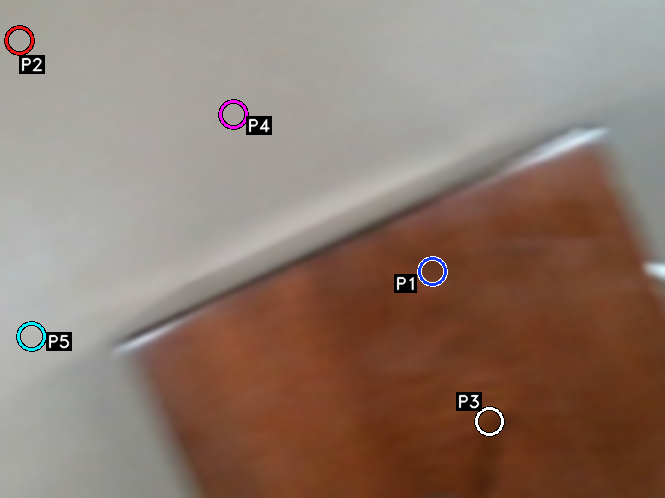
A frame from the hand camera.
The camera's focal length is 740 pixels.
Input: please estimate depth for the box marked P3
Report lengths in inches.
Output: 14.9
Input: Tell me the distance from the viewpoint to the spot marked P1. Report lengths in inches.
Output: 14.6
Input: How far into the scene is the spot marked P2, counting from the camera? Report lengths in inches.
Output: 21.7
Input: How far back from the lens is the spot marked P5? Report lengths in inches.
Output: 22.3
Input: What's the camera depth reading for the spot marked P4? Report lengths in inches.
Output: 22.3
